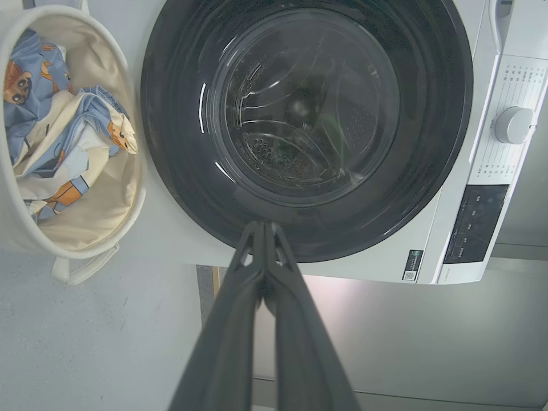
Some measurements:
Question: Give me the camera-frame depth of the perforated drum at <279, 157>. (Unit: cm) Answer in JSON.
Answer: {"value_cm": 49.4}

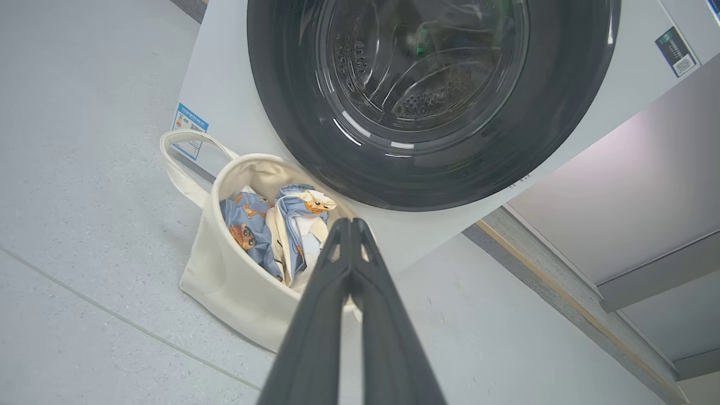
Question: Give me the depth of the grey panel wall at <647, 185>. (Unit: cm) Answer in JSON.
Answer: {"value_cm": 135.9}

